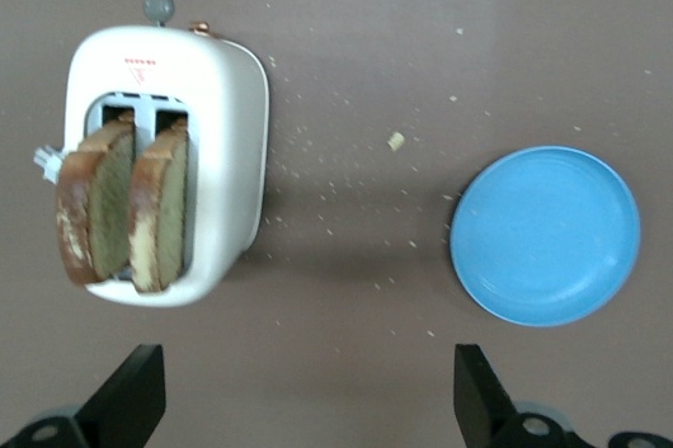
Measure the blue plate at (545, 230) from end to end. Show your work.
Actual span ~ 19.9 cm
Edges: (451, 236), (639, 236)
Span in pixels = 639 - 451 = 188 px
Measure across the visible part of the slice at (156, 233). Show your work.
Actual span ~ 11.1 cm
Edges: (154, 291), (160, 131)
Span in pixels = sqrt((160 - 154)**2 + (291 - 131)**2) = 160 px
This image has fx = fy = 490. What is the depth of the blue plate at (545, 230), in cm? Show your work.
Depth = focal length * actual span / span in pixels = 490 * 19.9 / 188 = 51.9 cm
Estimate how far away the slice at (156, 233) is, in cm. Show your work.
Depth = focal length * actual span / span in pixels = 490 * 11.1 / 160 = 34.0 cm
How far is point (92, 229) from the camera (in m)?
0.318
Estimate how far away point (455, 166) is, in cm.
53.2
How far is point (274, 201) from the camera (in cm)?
54.3
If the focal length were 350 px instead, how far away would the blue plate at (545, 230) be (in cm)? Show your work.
Depth = focal length * actual span / span in pixels = 350 * 19.9 / 188 = 37.0 cm
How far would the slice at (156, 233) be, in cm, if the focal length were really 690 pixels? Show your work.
Depth = focal length * actual span / span in pixels = 690 * 11.1 / 160 = 47.9 cm
